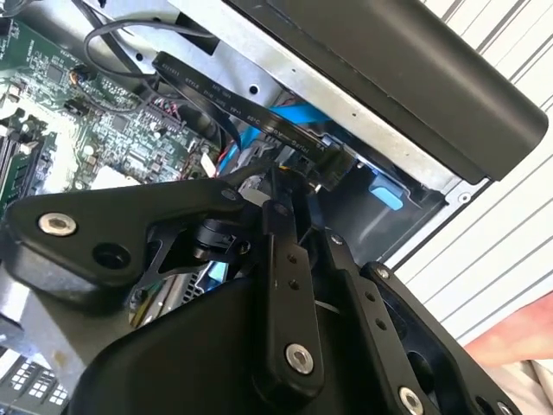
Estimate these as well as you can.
Depth of the disk at (241,99) from the viewer? No need to be exact. Reply in plain English.
The disk at (241,99) appears at a camera distance of 5 inches.
Estimate the distance between the camera and the spot at (187,259). No need to be exact. Reply in plain English.
The z-distance from the camera to the spot at (187,259) is 4 inches.
Roughly how far is the disk at (241,99) from the spot at (301,362) in the actual scene? No need to be exact. Reply in plain English.
Taking depth into account, the disk at (241,99) and the spot at (301,362) are 4 inches apart.
Which one's nearer, the spot at (201,357) or the spot at (433,258)? Reply in plain English.
Depth-wise, of the spot at (201,357) and the spot at (433,258), the nearer is the spot at (201,357).
Compute the depth of the spot at (32,393) in camera coordinates. No need to be exact. Reply in plain English.
Seen from the camera, the spot at (32,393) lies at a depth of 13 inches.
The spot at (143,130) is it farther from camera than the spot at (301,362)? Yes or no?
yes
Check whether the distance from the camera to the spot at (419,135) is below 10 inches. Yes or no?
yes
